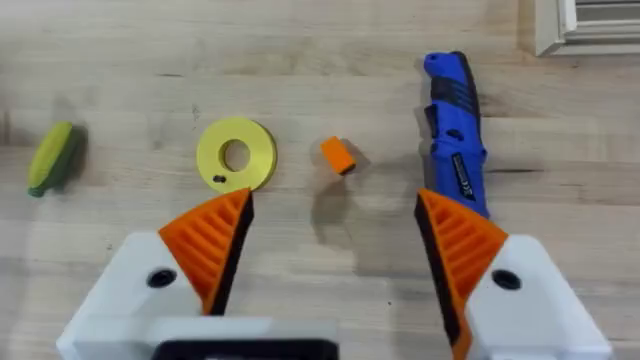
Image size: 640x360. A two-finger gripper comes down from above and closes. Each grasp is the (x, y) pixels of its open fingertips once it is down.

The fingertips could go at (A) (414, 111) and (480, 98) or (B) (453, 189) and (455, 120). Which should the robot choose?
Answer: A

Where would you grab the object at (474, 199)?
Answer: [[418, 135], [486, 127]]

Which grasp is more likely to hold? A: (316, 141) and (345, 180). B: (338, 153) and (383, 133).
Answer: A

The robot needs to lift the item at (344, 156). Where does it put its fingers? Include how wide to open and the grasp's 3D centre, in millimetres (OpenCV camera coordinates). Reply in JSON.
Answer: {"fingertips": [[321, 167], [354, 144]], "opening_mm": 43, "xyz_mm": [15, -20, 399]}

